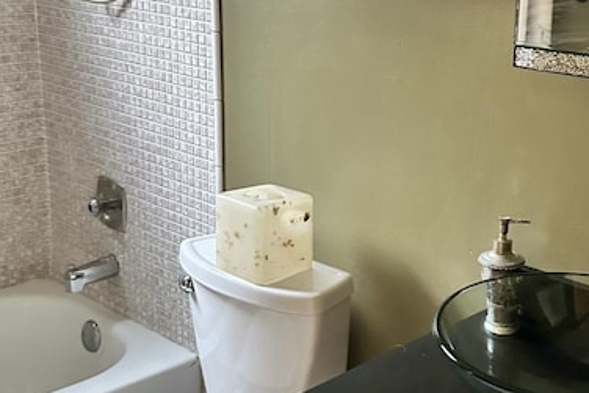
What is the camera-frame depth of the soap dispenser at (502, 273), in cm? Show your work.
Edge pixels: (506, 216), (493, 336)
Real size parallel to the image plane ≈ 20.0 cm
Size in pixels = sqrt((506 - 493)^2 + (336 - 216)^2) = 121 px
Focal length ≈ 920 px
Depth = focal length * real size / size in pixels = 920 * 20.0 / 121 = 152.1 cm
